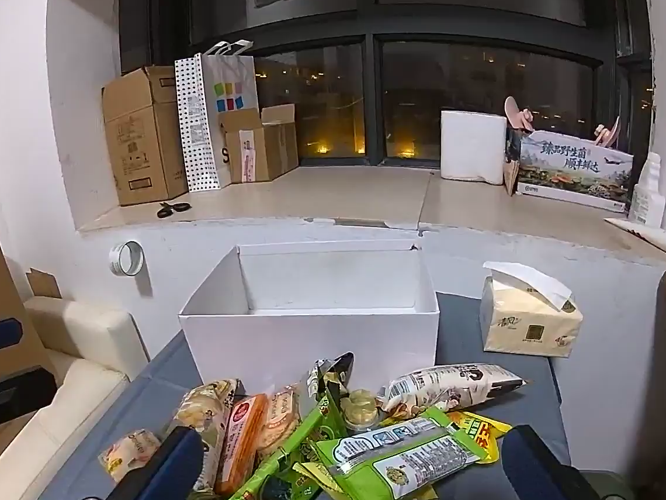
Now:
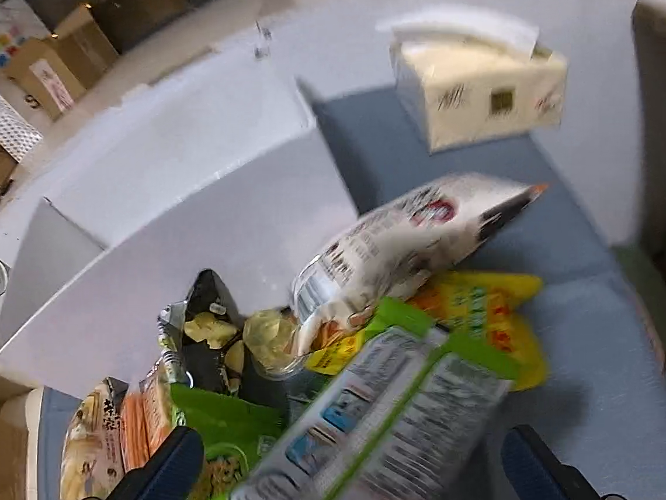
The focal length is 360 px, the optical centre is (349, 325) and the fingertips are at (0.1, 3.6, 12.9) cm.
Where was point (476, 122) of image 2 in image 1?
[516, 341]
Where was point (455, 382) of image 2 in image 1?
[453, 444]
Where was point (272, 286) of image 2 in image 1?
[373, 381]
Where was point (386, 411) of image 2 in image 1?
[419, 440]
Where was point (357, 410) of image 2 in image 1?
[407, 434]
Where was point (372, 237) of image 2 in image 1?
[438, 374]
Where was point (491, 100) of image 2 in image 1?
[528, 330]
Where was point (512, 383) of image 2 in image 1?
[478, 458]
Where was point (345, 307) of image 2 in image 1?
[414, 399]
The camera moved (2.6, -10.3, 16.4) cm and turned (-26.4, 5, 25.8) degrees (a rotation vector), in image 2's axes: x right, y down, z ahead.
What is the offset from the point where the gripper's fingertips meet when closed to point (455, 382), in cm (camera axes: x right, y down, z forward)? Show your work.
Same point in image 1: (453, 444)
Lens distortion: small
Without the rotation = (453, 444) rotated by (26.4, -5, -25.8) degrees = (422, 230)
Shift in y = 230 - 382 = -152 px
Pixels from centre = 230 - 325 = -95 px
Depth = (focal length * move down - pixels from centre * move ahead) / shift = (360 * (-10.3) - (-95) * 16.4) / (-152) = (-3708 - (-1558)) / (-152) = -2150 / (-152) = 14.1 cm
Right of the camera ~ 4.3 cm
Down from the camera ~ 2.3 cm
From the fingertips = (right, down, depth) - fingertips = (4.3, 2.3, 14.1) - (0.1, 3.6, 12.9) = (4.2, -1.3, 1.2) cm
Between the fingers? maybe
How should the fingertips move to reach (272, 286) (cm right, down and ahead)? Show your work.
Same point in image 1: (373, 381)
Lens distortion: small
Without the rotation = (373, 381) rotated by (26.4, -5, -25.8) degrees = (327, 207)
Shift in y = 207 - 286 = -79 px
Pixels from centre = 207 - 325 = -118 px
Depth = (focal length * move down - pixels from centre * move ahead) / shift = (360 * (-10.3) - (-118) * 16.4) / (-79) = (-3708 - (-1935.2)) / (-79) = -1772.8 / (-79) = 22.4 cm
Right of the camera = (x - centre x) * depth / focal length = (272 - 349) * 22.4 / 360 = -4.8 cm
Down from the camera = (y - centre y) * depth / focal length = (286 - 325) * 22.4 / 360 = -2.4 cm
From the fingertips = (right, down, depth) - fingertips = (-4.8, -2.4, 22.4) - (0.1, 3.6, 12.9) = (-4.9, -6.0, 9.5) cm
Between the fingers? no
